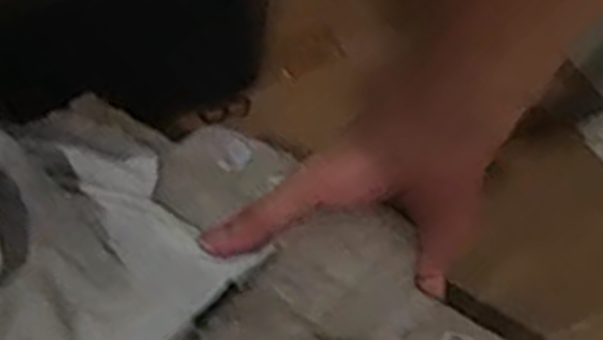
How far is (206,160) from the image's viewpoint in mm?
589

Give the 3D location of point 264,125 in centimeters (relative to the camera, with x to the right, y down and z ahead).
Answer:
(-2.8, -3.4, 81.9)

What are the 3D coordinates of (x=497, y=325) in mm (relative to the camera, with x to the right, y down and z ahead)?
(121, 96, 674)

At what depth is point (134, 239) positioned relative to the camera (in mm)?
545

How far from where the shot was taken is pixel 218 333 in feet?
1.677

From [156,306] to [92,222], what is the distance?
52mm

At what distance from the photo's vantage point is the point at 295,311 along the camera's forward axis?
1.703 feet

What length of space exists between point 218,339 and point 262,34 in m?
0.425

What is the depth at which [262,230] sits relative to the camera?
0.537 m

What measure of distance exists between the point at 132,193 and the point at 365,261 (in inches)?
5.16

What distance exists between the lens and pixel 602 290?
69.1 cm

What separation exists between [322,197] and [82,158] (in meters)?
0.143

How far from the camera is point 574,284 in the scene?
2.277 ft

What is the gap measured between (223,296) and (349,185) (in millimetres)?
82

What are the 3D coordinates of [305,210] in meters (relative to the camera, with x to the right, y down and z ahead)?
(0.002, 0.020, 0.537)

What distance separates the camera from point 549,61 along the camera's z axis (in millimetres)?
467

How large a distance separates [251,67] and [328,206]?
37.6 centimetres

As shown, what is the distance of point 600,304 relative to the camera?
0.684 meters
